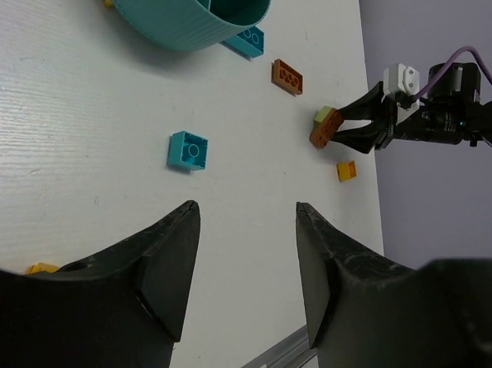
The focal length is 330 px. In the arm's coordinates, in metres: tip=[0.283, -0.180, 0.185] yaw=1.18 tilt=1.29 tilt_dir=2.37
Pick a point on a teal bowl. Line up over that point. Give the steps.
Teal bowl: pixel (185, 10)
Going straight down, the gripper lands at: (79, 223)
Offset right in the image ≈ 0.021 m
Offset up in the image ≈ 0.162 m
Image right, in the arm's axes = (cos(yaw), sin(yaw)) = (cos(1.18), sin(1.18)) = (0.381, 0.925)
Image up, in the arm's axes = (-sin(yaw), cos(yaw)) = (-0.925, 0.381)
Move = offset right * image right + offset up * image up = 0.021 * (0.381, 0.925) + 0.162 * (-0.925, 0.381) = (-0.142, 0.081) m
Goal = tip + move = (0.283, -0.180) + (-0.142, 0.081) = (0.141, -0.099) m
Length of the move = sqrt((-0.142)^2 + 0.081^2) = 0.163 m
Lined up before moving (within 0.02 m)? 0.163 >= 0.02, so no
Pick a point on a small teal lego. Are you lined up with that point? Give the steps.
Small teal lego: pixel (188, 148)
Going straight down, the gripper lands at: (79, 223)
Offset right in the image ≈ 0.082 m
Offset up in the image ≈ 0.076 m
Image right, in the arm's axes = (cos(yaw), sin(yaw)) = (cos(1.18), sin(1.18)) = (0.381, 0.925)
Image up, in the arm's axes = (-sin(yaw), cos(yaw)) = (-0.925, 0.381)
Move = offset right * image right + offset up * image up = 0.082 * (0.381, 0.925) + 0.076 * (-0.925, 0.381) = (-0.039, 0.105) m
Goal = tip + move = (0.283, -0.180) + (-0.039, 0.105) = (0.244, -0.075) m
Length of the move = sqrt((-0.039)^2 + 0.105^2) = 0.112 m
Lined up (within 0.02 m)? 0.112 >= 0.02, so no
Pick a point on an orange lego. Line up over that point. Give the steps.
Orange lego: pixel (287, 78)
Going straight down, the gripper lands at: (79, 223)
Offset right in the image ≈ 0.261 m
Offset up in the image ≈ 0.227 m
Image right, in the arm's axes = (cos(yaw), sin(yaw)) = (cos(1.18), sin(1.18)) = (0.381, 0.925)
Image up, in the arm's axes = (-sin(yaw), cos(yaw)) = (-0.925, 0.381)
Move = offset right * image right + offset up * image up = 0.261 * (0.381, 0.925) + 0.227 * (-0.925, 0.381) = (-0.111, 0.328) m
Goal = tip + move = (0.283, -0.180) + (-0.111, 0.328) = (0.172, 0.148) m
Length of the move = sqrt((-0.111)^2 + 0.328^2) = 0.346 m
Lined up before moving (within 0.02 m)? 0.346 >= 0.02, so no
